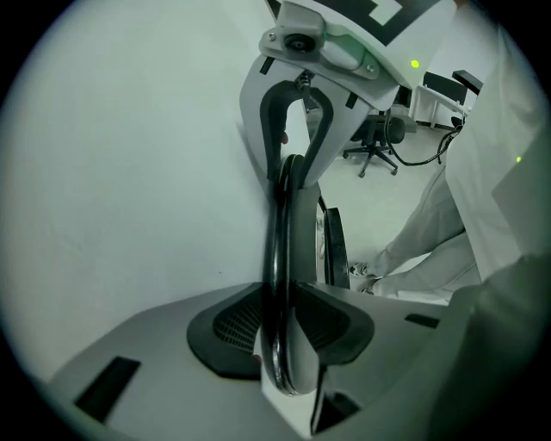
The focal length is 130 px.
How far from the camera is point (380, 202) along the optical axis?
105.0 cm

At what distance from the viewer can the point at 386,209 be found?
3.293 ft

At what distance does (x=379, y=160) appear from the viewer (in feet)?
4.164

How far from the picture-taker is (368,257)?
0.900m

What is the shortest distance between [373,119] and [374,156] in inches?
29.76

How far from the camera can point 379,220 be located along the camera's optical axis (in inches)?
39.03

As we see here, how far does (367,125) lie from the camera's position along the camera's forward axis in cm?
85.2

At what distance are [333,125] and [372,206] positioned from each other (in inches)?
51.77

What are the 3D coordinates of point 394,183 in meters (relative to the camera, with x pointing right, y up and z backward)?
(1.240, 0.381, -1.073)

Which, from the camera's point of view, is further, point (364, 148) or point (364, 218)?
point (364, 148)

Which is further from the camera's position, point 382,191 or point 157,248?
point 382,191

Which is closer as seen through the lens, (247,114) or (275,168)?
(247,114)

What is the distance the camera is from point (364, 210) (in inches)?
42.70

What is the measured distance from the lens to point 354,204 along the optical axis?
115.0 cm

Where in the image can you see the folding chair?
(288, 251)

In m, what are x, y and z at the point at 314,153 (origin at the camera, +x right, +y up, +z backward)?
(0.031, 0.055, -0.099)

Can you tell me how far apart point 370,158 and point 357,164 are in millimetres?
178

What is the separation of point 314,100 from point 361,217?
1243 mm
